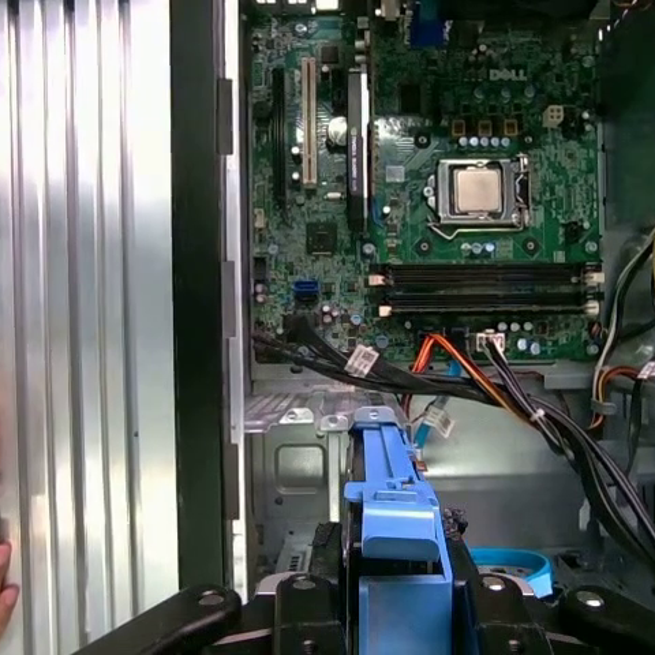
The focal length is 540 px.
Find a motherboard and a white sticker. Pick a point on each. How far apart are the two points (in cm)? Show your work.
Motherboard: at (423, 153), depth ≈ 37.6 cm
White sticker: at (363, 358), depth ≈ 30.4 cm
Offset across the image ≈ 14.6 cm
Depth offset = 37.6 − 30.4 = 7.2 cm
Straight-line distance = √(offset across the image² + depth offset²) = √(14.6² + 7.2²) = 16.3 cm
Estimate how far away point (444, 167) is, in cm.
37.4
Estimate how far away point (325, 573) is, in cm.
12.0
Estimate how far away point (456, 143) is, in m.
0.375
